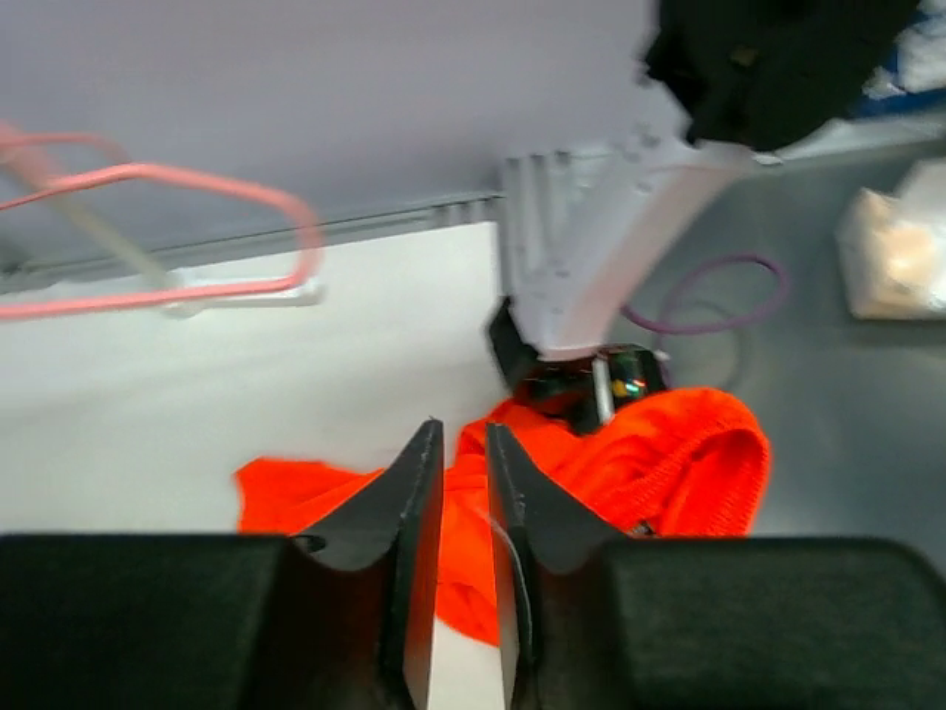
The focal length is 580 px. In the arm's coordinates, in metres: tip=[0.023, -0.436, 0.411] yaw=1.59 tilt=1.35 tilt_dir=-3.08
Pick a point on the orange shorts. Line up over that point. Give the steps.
Orange shorts: pixel (665, 459)
Where the gripper would land: (556, 590)
Offset right in the image ≈ 0.097 m
Offset up in the image ≈ 0.093 m
Image right, in the arm's axes = (cos(yaw), sin(yaw)) = (cos(1.59), sin(1.59)) = (-0.019, 1.000)
Image up, in the arm's axes = (-sin(yaw), cos(yaw)) = (-1.000, -0.019)
Move = offset right × image right + offset up × image up = 0.097 × (-0.019, 1.000) + 0.093 × (-1.000, -0.019) = (-0.095, 0.095) m
New position = tip + move = (0.023, -0.436) + (-0.095, 0.095) = (-0.072, -0.341) m
Distance to move = √((-0.095)² + 0.095²) = 0.134 m
Lined up before moving (within 0.02 m)? 0.134 ≥ 0.02, so no
